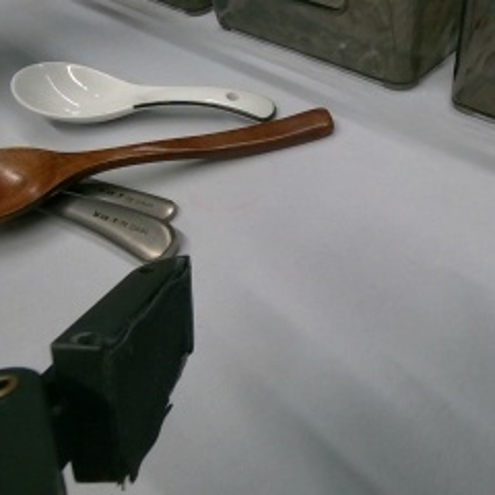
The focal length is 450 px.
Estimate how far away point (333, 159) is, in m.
0.194
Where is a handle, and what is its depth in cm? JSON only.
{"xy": [143, 234], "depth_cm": 17.2}
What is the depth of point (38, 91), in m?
0.228
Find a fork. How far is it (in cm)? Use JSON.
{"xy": [124, 213], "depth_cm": 18.0}
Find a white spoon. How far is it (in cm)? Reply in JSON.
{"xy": [67, 91], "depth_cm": 23.3}
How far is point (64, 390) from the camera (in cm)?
6.5
